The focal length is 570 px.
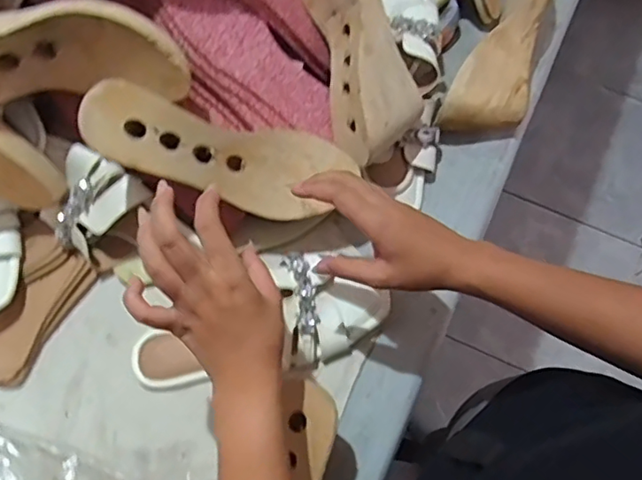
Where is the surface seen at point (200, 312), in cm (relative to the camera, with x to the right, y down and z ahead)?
(-7.8, 4.8, 37.0)

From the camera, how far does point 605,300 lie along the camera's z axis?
15.08 inches

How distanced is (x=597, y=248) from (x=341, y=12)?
1.098 m

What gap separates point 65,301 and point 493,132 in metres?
0.464

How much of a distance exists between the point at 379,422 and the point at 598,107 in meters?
1.279

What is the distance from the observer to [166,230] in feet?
1.178

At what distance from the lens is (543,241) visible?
1412mm

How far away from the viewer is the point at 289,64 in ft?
1.821

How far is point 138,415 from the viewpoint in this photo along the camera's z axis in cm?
52.0

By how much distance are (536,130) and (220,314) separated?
1285 millimetres

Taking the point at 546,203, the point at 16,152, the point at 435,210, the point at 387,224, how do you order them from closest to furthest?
the point at 387,224
the point at 16,152
the point at 435,210
the point at 546,203

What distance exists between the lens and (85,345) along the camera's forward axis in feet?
1.802

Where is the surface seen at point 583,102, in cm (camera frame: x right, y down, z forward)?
(68.0, -35.2, 147.2)

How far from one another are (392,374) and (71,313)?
316 mm

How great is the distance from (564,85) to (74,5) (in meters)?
1.322

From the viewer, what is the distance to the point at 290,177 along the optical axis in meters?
0.524

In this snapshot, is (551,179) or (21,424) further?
(551,179)

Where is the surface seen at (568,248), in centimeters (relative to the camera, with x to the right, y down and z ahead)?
(62.0, 2.4, 139.9)

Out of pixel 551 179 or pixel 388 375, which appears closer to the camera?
pixel 388 375

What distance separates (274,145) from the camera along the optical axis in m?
0.516

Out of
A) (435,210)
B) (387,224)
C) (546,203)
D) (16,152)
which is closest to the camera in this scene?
(387,224)

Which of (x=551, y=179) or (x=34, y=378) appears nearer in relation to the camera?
(x=34, y=378)

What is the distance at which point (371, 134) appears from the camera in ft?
1.666
